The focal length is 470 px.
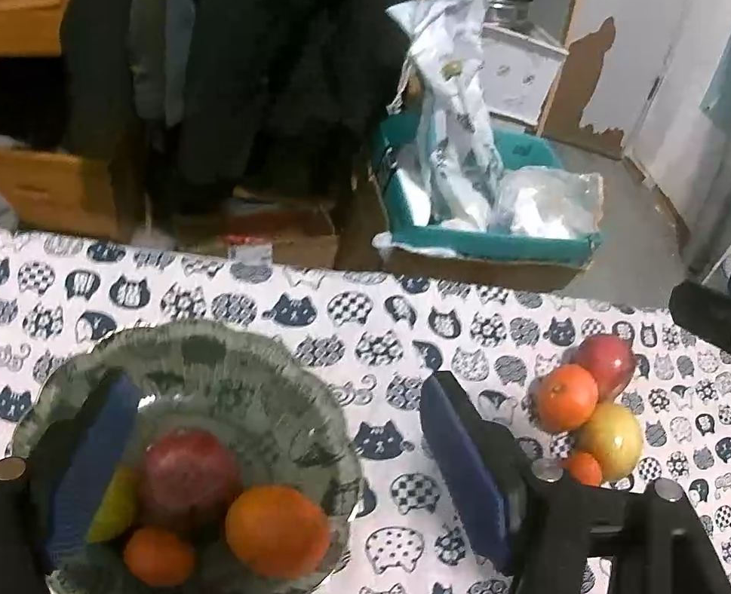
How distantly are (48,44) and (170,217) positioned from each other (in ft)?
1.381

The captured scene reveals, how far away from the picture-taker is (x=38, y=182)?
710 millimetres

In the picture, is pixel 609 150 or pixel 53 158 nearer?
pixel 53 158

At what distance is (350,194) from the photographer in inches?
31.27

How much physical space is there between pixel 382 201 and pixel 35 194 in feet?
2.233

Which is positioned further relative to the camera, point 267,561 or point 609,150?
point 609,150

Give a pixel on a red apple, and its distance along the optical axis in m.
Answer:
(611,359), 0.419 m

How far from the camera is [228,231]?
820mm

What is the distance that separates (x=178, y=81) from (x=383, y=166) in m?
0.314

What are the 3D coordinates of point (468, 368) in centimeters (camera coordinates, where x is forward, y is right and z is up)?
(44.1, 10.1, -7.0)

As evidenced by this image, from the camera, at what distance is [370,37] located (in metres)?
0.548

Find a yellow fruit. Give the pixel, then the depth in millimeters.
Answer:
(112, 509), 245 millimeters

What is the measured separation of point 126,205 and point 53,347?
1.840 ft

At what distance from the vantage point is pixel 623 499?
0.263 feet

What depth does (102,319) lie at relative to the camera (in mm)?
368

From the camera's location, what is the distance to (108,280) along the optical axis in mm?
383

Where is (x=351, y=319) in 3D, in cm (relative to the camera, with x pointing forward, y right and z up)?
(42.7, -1.3, -2.1)

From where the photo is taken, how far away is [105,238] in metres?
0.829

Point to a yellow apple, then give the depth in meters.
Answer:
(611, 440), 0.374 meters

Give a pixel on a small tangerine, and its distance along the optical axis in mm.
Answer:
(583, 468), 365 mm

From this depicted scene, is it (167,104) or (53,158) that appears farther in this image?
(53,158)

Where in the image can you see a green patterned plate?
(204, 356)
